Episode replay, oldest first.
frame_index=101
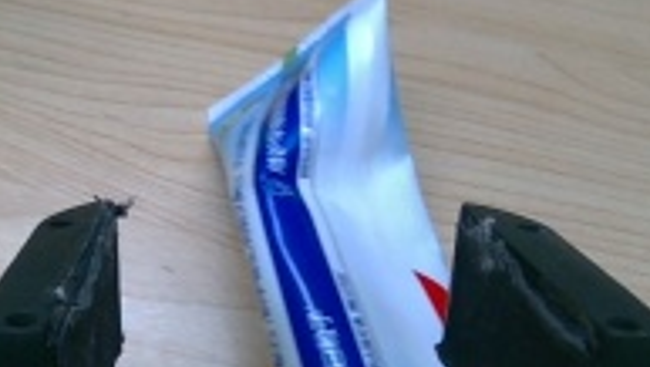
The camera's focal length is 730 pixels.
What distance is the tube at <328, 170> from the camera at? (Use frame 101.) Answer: 159 mm
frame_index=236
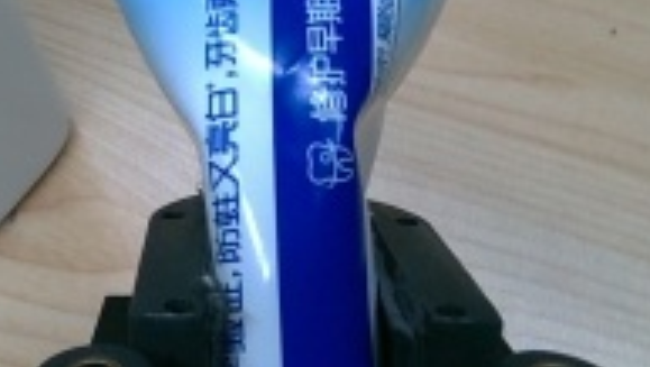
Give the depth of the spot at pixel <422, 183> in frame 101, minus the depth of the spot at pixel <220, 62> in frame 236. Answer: 115 mm
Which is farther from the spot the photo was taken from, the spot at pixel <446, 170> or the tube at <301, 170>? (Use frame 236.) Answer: the spot at pixel <446, 170>
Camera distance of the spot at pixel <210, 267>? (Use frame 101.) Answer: 176 mm
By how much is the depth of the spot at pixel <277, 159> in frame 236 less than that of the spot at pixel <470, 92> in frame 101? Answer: 138 mm
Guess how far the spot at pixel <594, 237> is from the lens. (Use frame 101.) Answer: 194 mm
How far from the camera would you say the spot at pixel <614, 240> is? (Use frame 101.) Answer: 193 mm
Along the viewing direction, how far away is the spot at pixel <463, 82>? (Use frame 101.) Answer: 223 mm
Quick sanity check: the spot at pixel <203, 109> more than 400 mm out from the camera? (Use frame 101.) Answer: no
